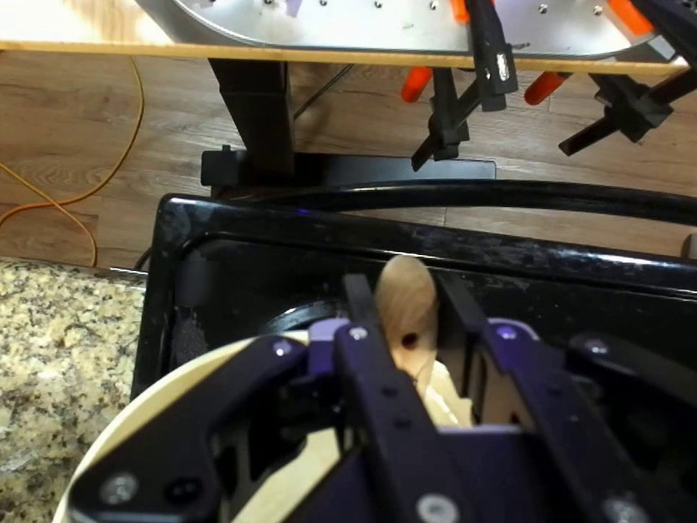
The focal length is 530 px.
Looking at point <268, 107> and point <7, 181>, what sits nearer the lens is point <268, 107>.
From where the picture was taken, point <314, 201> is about 43.2 cm away.
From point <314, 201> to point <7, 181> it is 113.2 cm.
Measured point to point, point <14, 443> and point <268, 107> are 46.5 cm apart.
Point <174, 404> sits 9.9 cm from the camera.
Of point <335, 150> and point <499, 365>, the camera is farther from point <335, 150>.
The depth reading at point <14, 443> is 39.2 cm.
